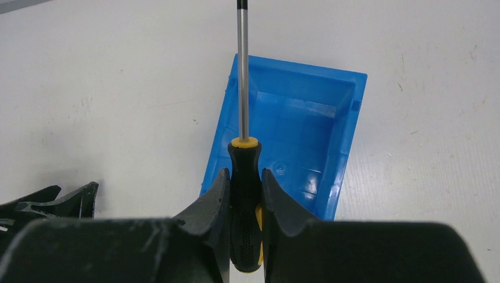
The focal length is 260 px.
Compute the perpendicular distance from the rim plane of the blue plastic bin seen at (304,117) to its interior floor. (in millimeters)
around 110 mm
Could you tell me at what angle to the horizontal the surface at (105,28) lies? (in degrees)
around 0 degrees
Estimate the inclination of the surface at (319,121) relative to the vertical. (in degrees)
around 89 degrees
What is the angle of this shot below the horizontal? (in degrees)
around 77 degrees
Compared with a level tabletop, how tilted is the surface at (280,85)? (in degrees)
around 88 degrees
